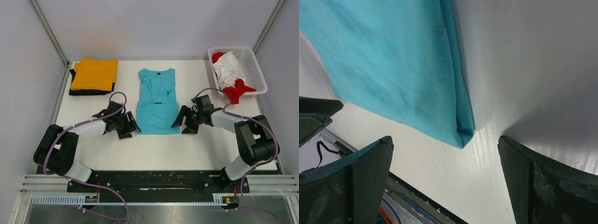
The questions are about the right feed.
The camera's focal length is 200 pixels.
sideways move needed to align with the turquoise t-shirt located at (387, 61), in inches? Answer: Something like 2.0 in to the left.
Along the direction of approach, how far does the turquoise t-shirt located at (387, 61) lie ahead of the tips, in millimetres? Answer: Approx. 65 mm.
